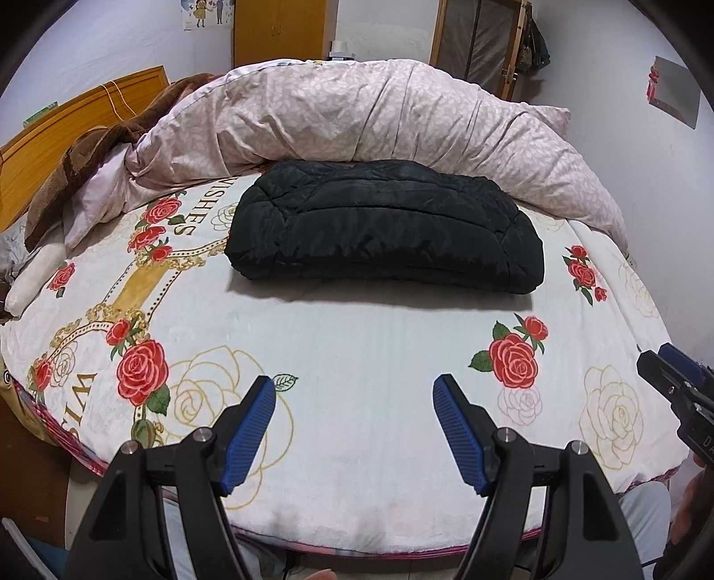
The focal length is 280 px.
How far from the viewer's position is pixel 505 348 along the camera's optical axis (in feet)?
1.166

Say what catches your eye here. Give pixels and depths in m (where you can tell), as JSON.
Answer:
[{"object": "black quilted jacket", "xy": [383, 227], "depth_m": 0.350}, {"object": "wooden headboard", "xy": [58, 125]}, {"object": "bunched pink duvet", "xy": [379, 111], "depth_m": 0.584}, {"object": "brown blanket", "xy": [89, 151]}, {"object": "rose-patterned bed blanket", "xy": [357, 357], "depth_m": 0.336}]

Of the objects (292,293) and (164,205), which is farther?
(164,205)

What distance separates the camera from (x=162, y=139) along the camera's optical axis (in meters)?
0.460

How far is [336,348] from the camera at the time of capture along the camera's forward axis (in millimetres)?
342

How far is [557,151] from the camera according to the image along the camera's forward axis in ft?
1.751

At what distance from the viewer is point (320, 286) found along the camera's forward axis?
0.406 m

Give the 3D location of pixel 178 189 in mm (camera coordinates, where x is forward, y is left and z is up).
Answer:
(580, 469, 314)

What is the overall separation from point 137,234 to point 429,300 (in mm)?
631

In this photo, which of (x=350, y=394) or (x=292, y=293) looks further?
(x=292, y=293)

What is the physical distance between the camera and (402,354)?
1.126 ft

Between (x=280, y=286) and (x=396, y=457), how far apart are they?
284 mm

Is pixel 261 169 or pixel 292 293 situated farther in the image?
pixel 261 169

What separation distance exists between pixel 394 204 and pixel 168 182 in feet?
2.035

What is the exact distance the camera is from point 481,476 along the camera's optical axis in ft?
0.205

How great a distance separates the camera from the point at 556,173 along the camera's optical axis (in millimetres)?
540

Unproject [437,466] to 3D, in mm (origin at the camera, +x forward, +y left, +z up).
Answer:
(254, -93, -177)

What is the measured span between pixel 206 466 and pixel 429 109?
0.811m
